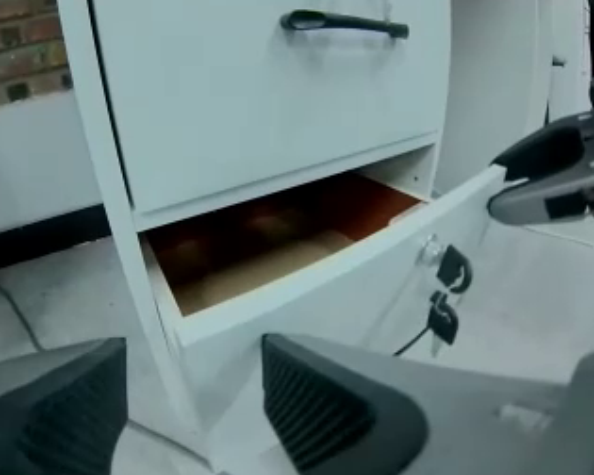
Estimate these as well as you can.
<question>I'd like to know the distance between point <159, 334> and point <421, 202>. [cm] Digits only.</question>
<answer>28.8</answer>
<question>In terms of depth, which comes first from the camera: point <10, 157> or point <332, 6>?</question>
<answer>point <332, 6></answer>
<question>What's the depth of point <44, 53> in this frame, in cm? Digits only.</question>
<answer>33.1</answer>
